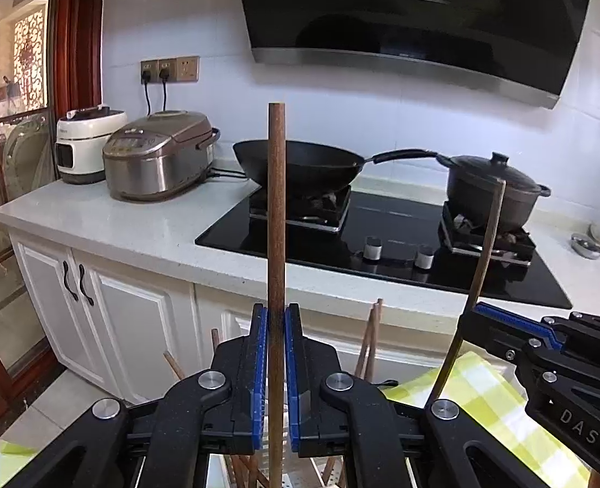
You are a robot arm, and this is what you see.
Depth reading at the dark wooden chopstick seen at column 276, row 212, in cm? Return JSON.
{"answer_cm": 11.3}
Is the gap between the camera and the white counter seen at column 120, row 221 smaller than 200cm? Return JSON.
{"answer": true}
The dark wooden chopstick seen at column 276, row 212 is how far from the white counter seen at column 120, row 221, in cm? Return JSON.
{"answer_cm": 73.5}
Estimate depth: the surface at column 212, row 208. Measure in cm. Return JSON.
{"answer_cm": 81.3}
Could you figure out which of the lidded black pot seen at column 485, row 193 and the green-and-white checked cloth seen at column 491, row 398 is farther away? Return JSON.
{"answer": "lidded black pot"}
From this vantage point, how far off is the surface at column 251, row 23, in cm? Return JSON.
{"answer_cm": 76.0}
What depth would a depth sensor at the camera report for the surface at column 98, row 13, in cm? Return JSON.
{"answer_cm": 94.2}
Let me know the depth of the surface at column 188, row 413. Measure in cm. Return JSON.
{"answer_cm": 6.7}
